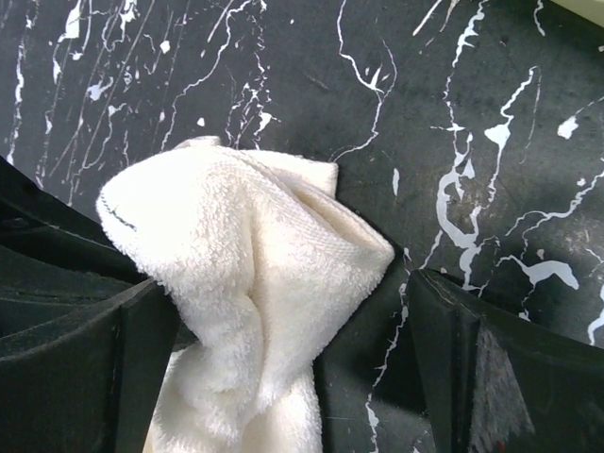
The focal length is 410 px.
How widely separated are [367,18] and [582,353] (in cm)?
14.4

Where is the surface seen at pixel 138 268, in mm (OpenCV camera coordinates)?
(-53, 14, 134)

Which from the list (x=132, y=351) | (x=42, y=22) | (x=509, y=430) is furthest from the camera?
(x=42, y=22)

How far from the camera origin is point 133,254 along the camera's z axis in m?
0.132

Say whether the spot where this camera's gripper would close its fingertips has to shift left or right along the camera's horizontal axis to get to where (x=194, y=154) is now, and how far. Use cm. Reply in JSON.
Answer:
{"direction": "left", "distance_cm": 3.0}

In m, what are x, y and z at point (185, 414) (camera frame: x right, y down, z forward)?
(-0.039, 0.063, 0.138)

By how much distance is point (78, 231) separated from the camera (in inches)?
5.72

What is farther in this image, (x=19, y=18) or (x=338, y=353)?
(x=19, y=18)

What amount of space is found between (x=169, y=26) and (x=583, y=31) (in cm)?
18.5

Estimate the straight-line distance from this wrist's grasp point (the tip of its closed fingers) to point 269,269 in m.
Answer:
0.018

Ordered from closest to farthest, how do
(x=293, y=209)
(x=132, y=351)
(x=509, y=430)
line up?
(x=509, y=430) → (x=132, y=351) → (x=293, y=209)

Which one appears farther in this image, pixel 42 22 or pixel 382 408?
pixel 42 22

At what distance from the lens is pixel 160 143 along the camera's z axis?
215 mm

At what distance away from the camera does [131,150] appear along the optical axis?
0.738 feet

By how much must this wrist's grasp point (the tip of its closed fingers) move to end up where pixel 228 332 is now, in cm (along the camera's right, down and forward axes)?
(-2.1, 1.6, -1.7)

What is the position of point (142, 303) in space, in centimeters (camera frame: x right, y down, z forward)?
(-4.3, 2.1, 11.2)

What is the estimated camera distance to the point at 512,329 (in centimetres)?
8.5

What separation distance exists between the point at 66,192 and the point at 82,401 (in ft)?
0.667

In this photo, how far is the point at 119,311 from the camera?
0.101 metres

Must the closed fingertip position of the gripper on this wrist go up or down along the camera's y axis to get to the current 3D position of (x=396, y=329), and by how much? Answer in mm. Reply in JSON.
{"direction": "down", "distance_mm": 21}

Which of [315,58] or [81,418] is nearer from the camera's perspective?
[81,418]

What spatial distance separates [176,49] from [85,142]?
0.082m

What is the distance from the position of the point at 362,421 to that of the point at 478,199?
0.098 m

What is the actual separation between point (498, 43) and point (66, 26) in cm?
24.6

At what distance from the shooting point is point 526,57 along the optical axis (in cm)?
13.6

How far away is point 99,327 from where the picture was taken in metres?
0.091

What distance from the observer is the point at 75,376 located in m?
0.080
